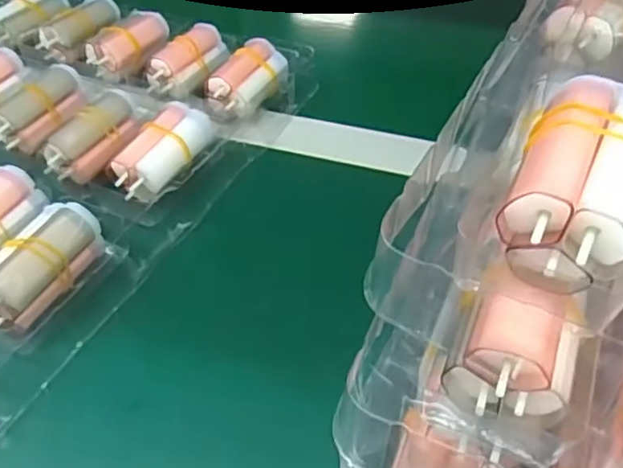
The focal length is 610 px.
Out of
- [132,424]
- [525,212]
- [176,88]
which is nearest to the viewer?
[525,212]

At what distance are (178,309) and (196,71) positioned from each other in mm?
192

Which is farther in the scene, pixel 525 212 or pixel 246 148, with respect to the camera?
pixel 246 148

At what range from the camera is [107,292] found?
12.23 inches

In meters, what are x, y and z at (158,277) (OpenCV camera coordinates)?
(-0.082, 0.023, 0.321)

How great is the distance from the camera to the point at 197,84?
0.426 m

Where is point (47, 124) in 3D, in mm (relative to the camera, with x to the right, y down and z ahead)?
(-170, -71, 384)

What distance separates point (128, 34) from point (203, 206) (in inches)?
6.62

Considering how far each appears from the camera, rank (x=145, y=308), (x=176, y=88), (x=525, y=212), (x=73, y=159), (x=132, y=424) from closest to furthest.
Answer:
(x=525, y=212) → (x=132, y=424) → (x=145, y=308) → (x=73, y=159) → (x=176, y=88)

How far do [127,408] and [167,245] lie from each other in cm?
9.6

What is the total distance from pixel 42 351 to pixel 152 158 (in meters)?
0.123

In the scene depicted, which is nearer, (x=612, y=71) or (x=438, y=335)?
(x=438, y=335)

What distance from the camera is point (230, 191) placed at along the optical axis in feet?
1.237

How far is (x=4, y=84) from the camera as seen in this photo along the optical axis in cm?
41.1

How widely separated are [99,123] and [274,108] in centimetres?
12.9

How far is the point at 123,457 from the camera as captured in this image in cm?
25.6

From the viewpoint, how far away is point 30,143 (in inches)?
14.84

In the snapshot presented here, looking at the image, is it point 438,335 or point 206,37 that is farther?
point 206,37

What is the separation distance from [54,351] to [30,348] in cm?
1.1

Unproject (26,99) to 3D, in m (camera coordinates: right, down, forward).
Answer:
(-0.181, -0.085, 0.378)

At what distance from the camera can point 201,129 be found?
1.211ft

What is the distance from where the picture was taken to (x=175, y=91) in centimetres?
42.8

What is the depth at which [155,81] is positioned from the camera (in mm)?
430
